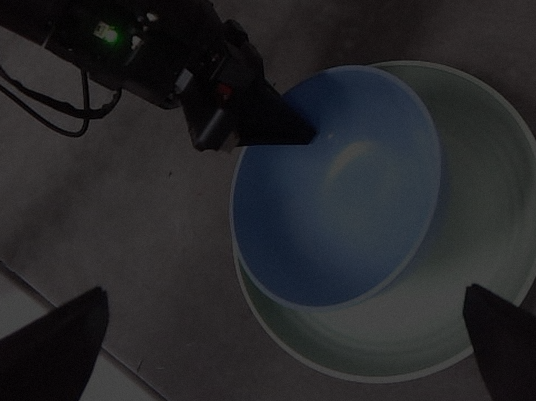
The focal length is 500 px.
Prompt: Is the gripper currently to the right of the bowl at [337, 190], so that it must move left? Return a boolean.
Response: false

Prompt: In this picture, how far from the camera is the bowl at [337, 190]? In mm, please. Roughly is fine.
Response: 331 mm

